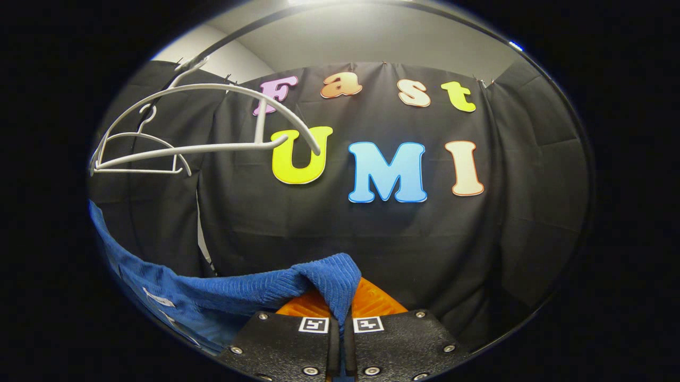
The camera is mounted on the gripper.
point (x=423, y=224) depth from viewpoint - 638 mm
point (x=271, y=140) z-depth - 771 mm
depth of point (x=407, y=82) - 700 mm
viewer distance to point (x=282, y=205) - 722 mm
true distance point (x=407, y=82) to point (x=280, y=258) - 1232 mm
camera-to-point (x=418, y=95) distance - 686 mm
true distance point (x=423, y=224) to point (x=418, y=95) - 736 mm
